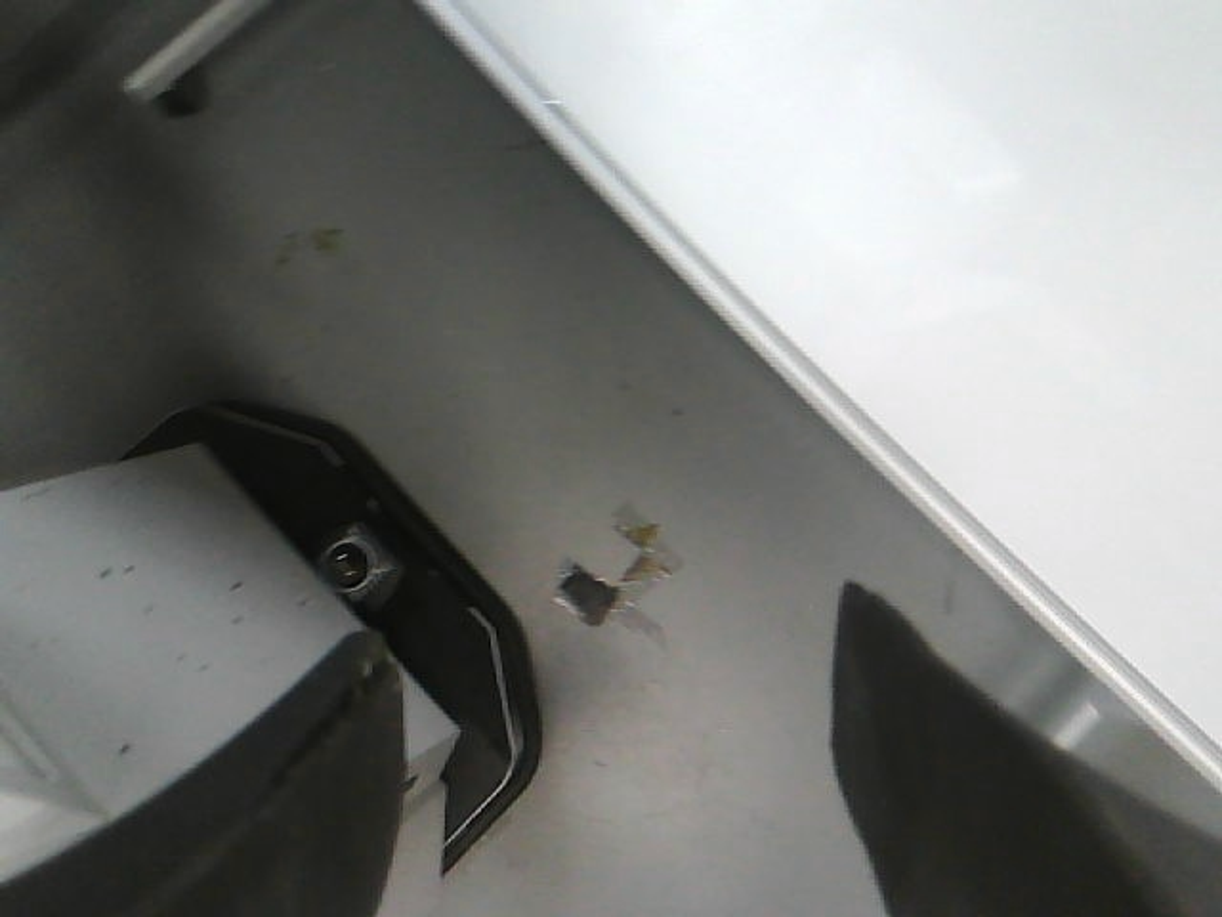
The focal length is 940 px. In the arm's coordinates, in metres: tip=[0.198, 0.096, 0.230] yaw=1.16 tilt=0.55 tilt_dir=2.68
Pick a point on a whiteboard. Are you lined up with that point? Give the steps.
Whiteboard: at (917, 172)
Spot straight below the gripper: (597, 625)
Gap right in the image ≈ 0.112 m
Gap up in the image ≈ 0.162 m
Image right, in the arm's axes = (cos(yaw), sin(yaw)) = (cos(1.16), sin(1.16)) = (0.399, 0.917)
Image up, in the arm's axes = (-sin(yaw), cos(yaw)) = (-0.917, 0.399)
Move = gap right × image right + gap up × image up = 0.112 × (0.399, 0.917) + 0.162 × (-0.917, 0.399) = (-0.104, 0.167) m
Target = tip + move = (0.198, 0.096) + (-0.104, 0.167) = (0.094, 0.263) m
Length of the move = √((-0.104)² + 0.167²) = 0.197 m
Lined up (within 0.02 m)? 0.197 ≥ 0.02, so no
